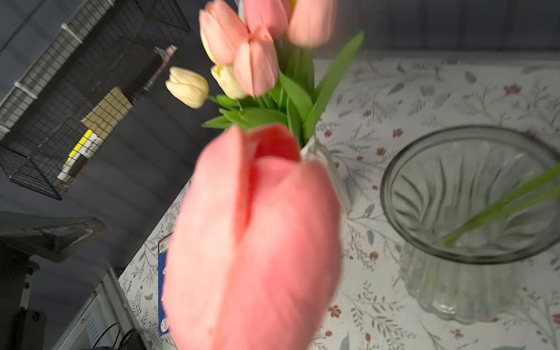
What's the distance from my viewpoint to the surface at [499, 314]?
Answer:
333 millimetres
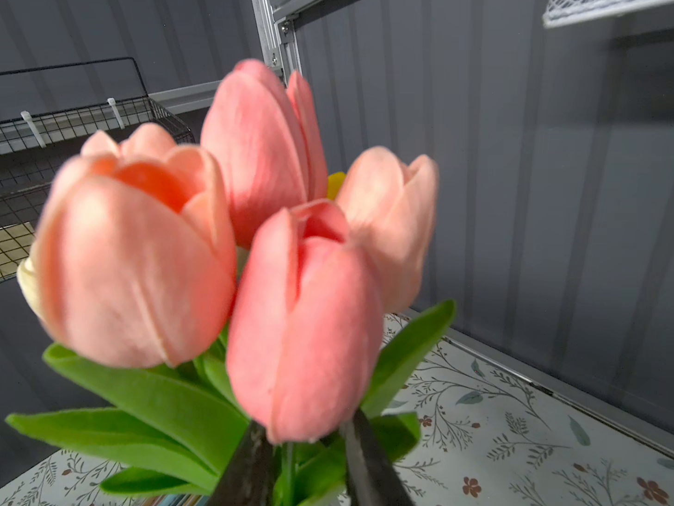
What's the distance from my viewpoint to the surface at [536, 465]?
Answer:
321 millimetres
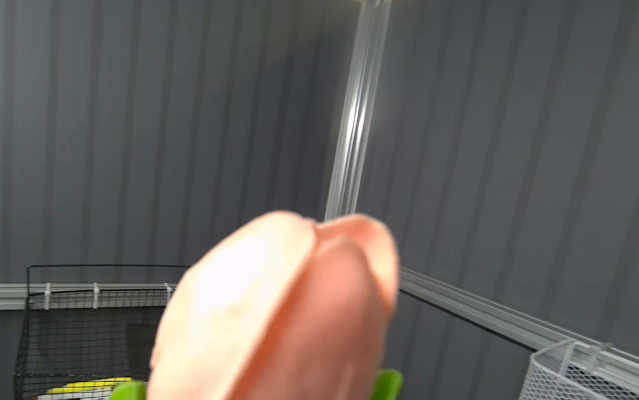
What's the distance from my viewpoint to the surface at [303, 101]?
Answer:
728 millimetres
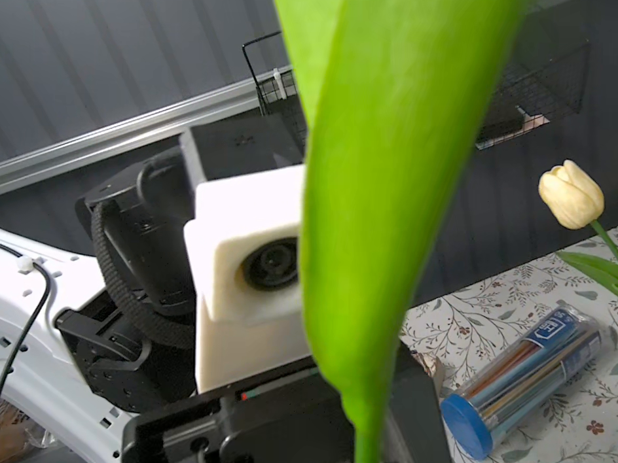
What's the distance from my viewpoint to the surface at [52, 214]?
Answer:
637 millimetres
